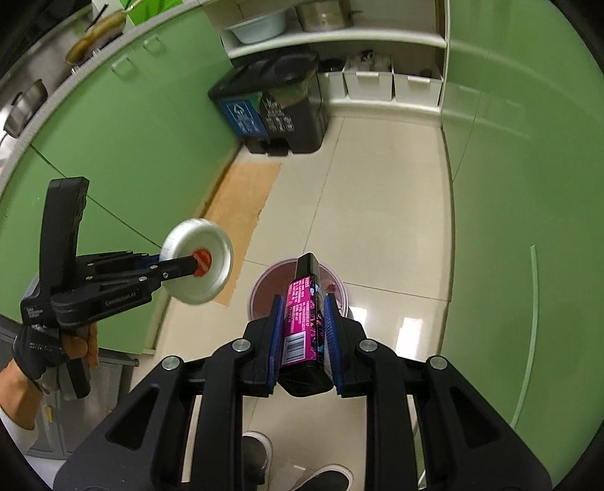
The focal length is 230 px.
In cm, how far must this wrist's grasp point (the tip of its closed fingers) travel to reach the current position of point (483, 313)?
38.2

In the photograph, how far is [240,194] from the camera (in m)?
0.920

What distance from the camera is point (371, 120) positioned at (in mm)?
929

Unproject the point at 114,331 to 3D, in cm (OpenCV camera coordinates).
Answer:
(-62.4, 28.9, 54.3)

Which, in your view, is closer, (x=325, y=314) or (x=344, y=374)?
(x=344, y=374)

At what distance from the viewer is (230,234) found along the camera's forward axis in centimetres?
84.7

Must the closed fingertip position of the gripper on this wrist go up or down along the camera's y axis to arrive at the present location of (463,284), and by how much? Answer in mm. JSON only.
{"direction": "down", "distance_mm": 57}

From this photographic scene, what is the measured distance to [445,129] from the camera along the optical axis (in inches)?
28.47

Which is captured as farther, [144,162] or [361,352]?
[144,162]

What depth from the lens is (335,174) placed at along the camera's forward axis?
840mm

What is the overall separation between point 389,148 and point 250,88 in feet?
1.886

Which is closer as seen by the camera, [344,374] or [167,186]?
[344,374]

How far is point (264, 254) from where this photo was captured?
77.3 centimetres

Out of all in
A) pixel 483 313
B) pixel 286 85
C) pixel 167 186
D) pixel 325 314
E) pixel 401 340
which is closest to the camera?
pixel 325 314

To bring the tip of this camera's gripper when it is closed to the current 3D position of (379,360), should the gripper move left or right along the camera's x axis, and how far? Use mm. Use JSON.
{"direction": "right", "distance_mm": 25}

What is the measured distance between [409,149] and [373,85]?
31.7cm

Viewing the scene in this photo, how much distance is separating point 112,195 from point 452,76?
116.3 cm

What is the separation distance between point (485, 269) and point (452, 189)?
47.1cm

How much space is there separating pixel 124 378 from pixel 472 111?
162.1 cm

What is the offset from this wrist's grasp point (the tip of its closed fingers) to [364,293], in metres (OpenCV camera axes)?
(0.177, 0.102, 0.507)

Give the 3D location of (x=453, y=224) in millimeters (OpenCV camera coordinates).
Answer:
(494, -67, 643)

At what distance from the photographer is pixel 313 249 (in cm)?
73.4

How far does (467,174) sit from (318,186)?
1.704 feet

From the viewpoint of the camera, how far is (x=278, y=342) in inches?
3.49

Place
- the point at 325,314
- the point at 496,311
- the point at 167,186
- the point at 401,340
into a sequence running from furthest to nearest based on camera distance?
1. the point at 167,186
2. the point at 401,340
3. the point at 496,311
4. the point at 325,314

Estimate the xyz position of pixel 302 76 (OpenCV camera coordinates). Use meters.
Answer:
(0.003, -0.541, 0.605)

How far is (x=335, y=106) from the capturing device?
0.939 meters
